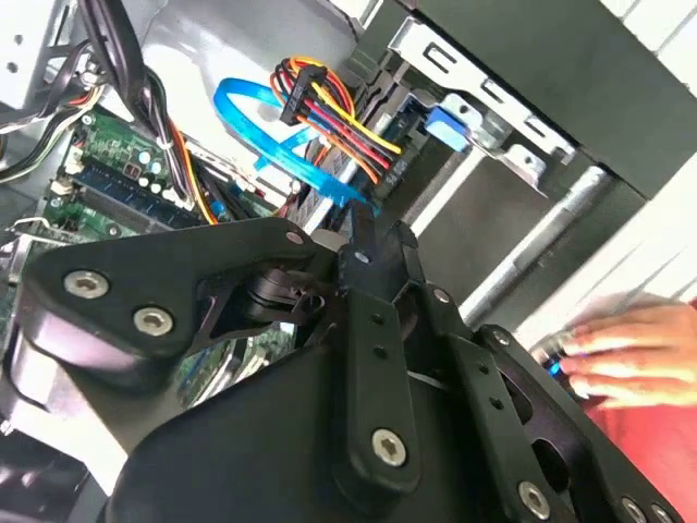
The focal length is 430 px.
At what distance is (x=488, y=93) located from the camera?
6.02 inches

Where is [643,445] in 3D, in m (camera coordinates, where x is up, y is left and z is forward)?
(-0.244, -0.391, 0.562)

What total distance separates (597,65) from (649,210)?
0.286 meters

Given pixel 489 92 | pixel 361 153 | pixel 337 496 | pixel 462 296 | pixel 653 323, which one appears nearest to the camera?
pixel 337 496

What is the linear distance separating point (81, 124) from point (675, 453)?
71.9cm

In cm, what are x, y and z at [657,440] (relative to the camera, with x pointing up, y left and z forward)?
(-23.4, -40.2, 55.2)

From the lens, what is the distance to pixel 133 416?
64 mm

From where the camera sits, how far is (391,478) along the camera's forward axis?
0.058 m

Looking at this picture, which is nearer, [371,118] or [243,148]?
[371,118]

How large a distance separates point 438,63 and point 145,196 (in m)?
0.243

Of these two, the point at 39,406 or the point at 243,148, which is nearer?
the point at 39,406

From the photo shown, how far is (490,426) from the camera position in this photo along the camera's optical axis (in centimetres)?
7.5

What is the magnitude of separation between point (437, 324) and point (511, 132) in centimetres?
10.2

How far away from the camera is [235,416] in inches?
2.54

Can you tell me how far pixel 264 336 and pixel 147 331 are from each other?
33.3cm

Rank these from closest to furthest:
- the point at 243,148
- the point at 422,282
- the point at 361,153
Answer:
1. the point at 422,282
2. the point at 361,153
3. the point at 243,148

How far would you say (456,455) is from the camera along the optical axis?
2.96 inches

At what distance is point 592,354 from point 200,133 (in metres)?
0.388

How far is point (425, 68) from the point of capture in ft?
0.487

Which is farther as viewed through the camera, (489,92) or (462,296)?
(462,296)

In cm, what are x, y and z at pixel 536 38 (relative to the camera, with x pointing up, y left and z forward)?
(7.3, -6.3, 14.2)

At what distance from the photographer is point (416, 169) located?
18.2cm

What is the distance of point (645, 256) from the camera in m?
0.393
